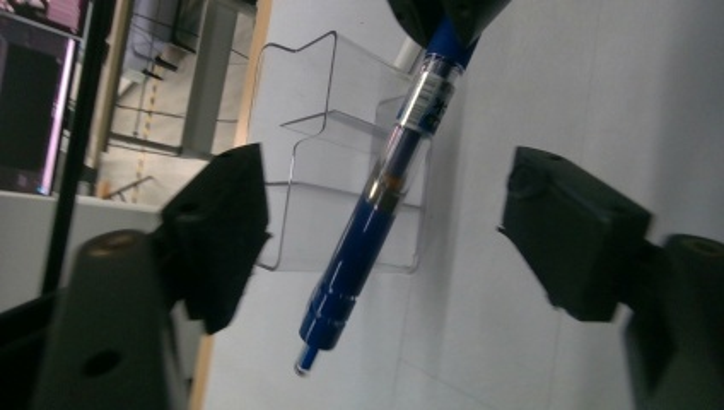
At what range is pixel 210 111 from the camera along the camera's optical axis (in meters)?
1.806

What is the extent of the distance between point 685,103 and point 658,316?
0.132 m

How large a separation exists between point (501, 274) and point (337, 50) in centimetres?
14.7

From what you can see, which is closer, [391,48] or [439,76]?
[439,76]

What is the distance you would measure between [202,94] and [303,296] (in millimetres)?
1734

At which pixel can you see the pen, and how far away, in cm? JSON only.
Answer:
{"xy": [376, 195], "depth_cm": 10.1}

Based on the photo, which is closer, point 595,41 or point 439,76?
point 439,76

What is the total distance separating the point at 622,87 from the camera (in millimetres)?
167

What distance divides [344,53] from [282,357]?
27.8cm

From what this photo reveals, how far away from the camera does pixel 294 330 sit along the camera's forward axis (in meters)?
0.340

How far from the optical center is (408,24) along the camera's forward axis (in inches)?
4.34

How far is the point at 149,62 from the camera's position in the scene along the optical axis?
2880 mm

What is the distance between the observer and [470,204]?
0.219 m

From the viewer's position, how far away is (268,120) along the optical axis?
23.4 centimetres

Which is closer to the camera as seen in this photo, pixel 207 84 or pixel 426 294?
pixel 426 294

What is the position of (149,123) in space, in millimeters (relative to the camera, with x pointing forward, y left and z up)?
(2901, 1674, 642)

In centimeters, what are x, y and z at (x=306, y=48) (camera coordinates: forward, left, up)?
(21.6, 3.2, 9.2)

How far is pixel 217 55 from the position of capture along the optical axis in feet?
6.111
